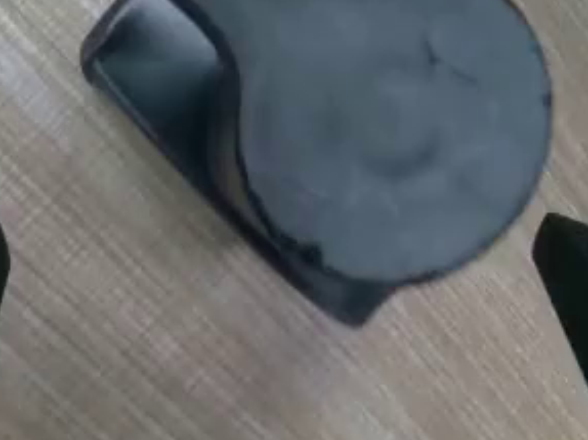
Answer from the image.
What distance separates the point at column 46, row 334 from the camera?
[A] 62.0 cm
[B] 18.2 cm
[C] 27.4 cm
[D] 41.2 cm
[B]
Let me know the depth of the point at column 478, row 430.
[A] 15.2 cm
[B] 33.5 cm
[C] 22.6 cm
[C]
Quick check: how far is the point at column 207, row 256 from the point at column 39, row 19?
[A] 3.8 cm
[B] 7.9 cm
[B]
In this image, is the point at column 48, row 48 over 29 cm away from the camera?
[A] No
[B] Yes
[A]
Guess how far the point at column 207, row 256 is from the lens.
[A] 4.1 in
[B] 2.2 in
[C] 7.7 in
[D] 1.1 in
[C]
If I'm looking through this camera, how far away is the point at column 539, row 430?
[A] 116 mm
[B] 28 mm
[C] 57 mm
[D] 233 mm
[D]
